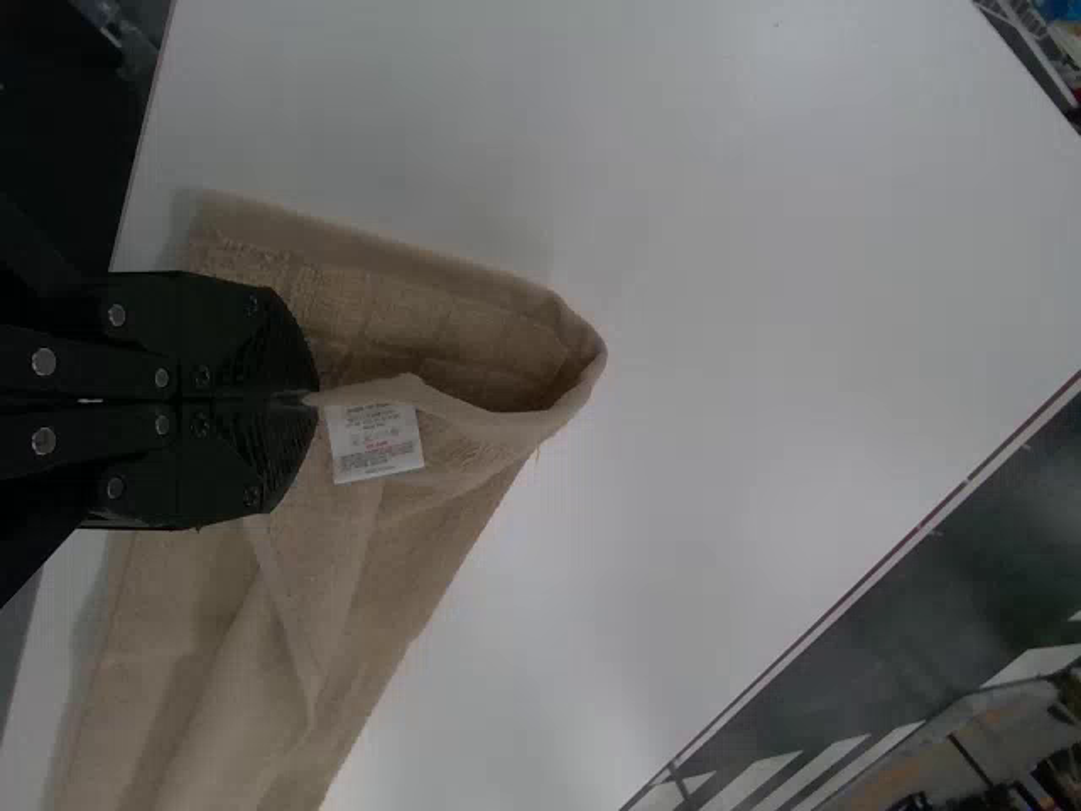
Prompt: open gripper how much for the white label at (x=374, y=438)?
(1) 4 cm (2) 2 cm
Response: (1)

